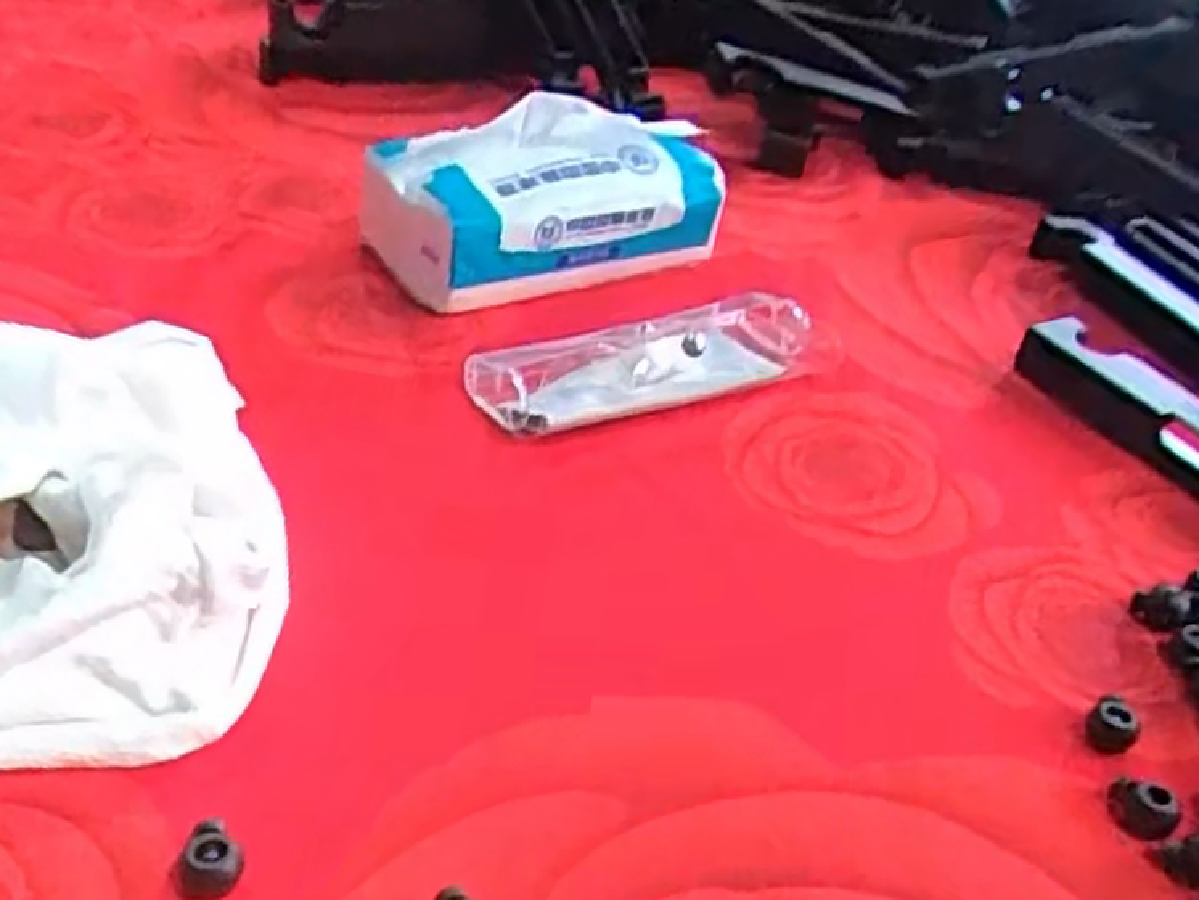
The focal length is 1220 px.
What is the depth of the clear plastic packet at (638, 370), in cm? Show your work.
Edge pixels: (469, 399), (810, 322)
True size ≈ 15.1 cm
Apparent size = √((810 - 469)² + (399 - 322)²) = 350 px
Distance from the camera = focal length × true size / apparent size = 1220 × 15.1 / 350 = 52.6 cm
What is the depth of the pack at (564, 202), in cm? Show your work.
Edge pixels: (361, 241), (714, 158)
True size ≈ 17.5 cm
Apparent size = √((714 - 361)² + (241 - 158)²) = 363 px
Distance from the camera = focal length × true size / apparent size = 1220 × 17.5 / 363 = 58.8 cm
